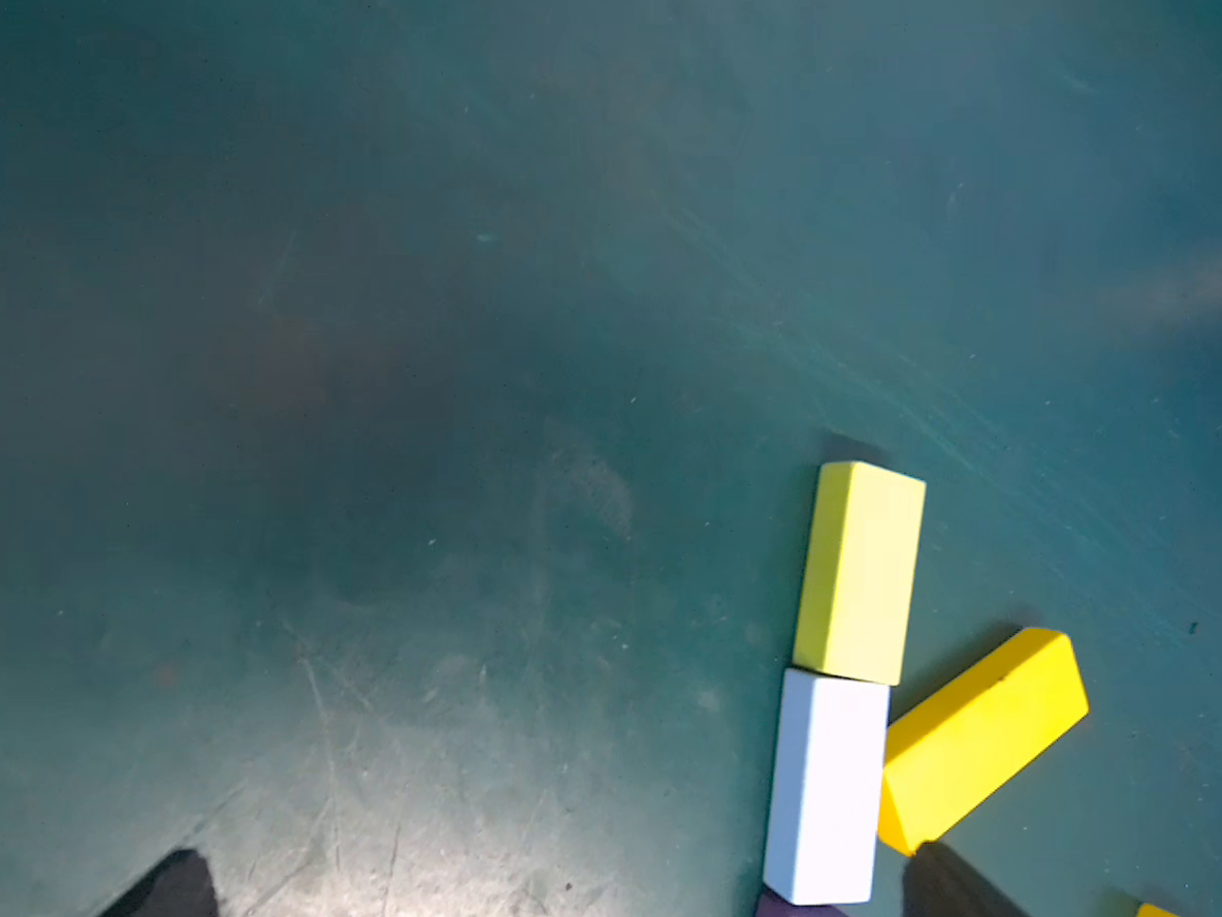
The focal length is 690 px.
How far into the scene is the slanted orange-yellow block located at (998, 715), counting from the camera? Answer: 226 millimeters
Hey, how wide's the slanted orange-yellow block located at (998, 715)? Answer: 35 millimeters
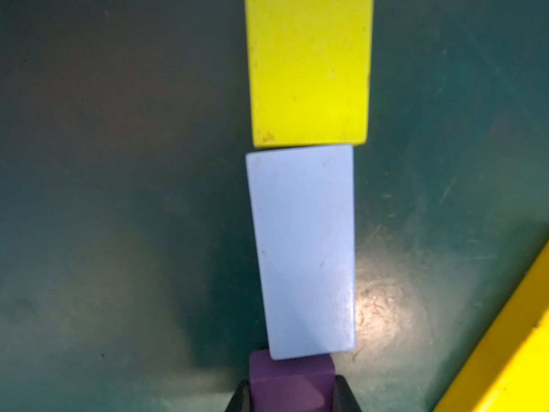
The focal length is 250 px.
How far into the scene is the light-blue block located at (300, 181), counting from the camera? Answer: 67 millimeters
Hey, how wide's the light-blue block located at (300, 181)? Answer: 28 millimeters
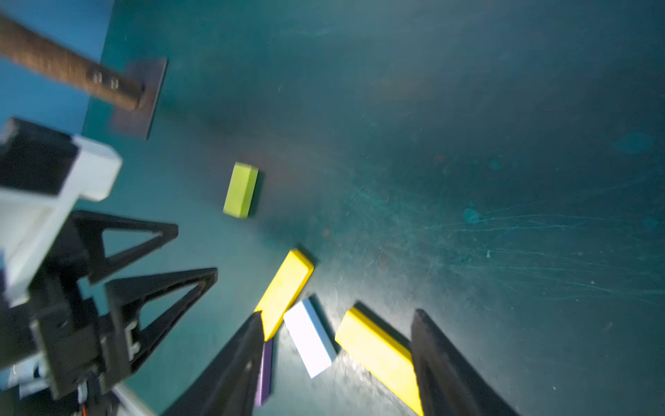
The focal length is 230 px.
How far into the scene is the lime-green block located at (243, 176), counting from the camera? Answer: 296 millimeters
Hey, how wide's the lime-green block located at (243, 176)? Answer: 33 millimeters
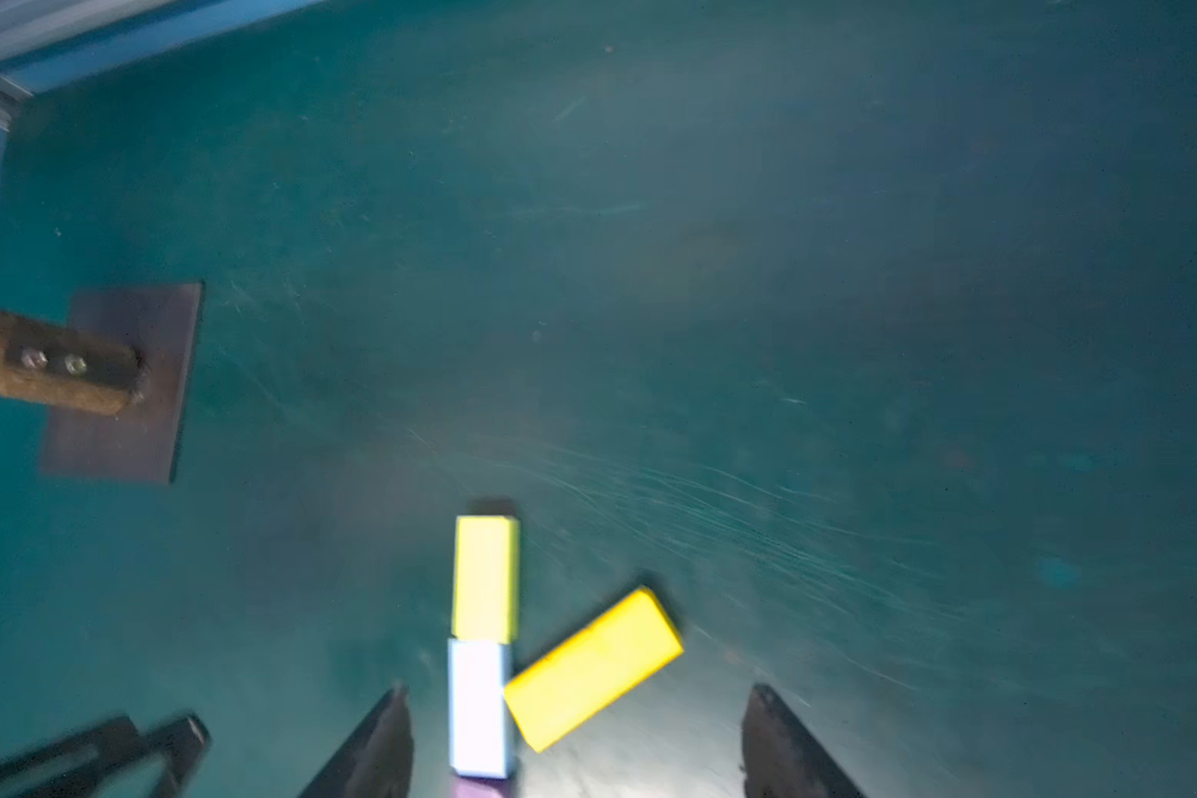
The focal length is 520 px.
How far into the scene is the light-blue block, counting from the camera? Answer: 270 millimeters
